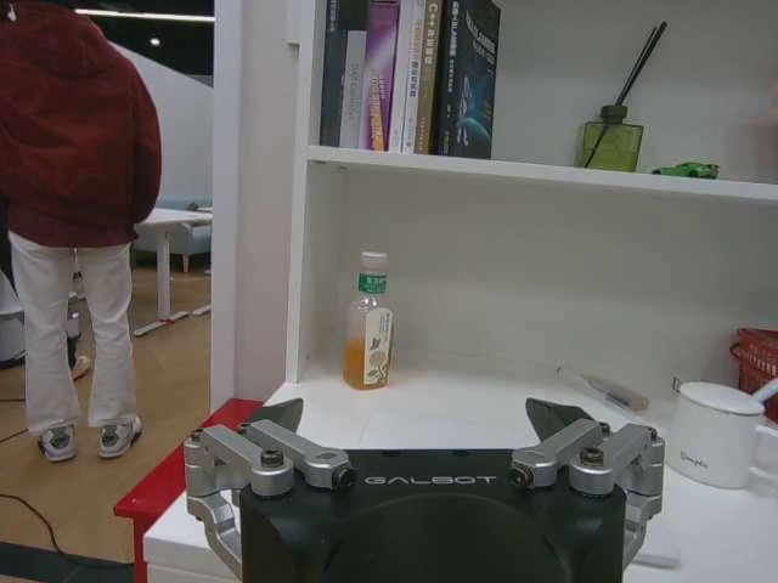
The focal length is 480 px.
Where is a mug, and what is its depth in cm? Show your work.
Location: (717, 425)
Endpoints: (717, 485), (736, 390)
Apparent size = √((736 - 717)² + (485 - 390)²) = 97 px
Physical size ≈ 11.3 cm
Distance from the camera = focal length × physical size / apparent size = 480 × 11.3 / 97 = 55.9 cm
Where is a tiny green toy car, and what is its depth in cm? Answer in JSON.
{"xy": [689, 169], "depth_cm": 54.9}
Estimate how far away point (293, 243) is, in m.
0.67
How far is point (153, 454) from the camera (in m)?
1.82
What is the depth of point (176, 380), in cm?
250.4
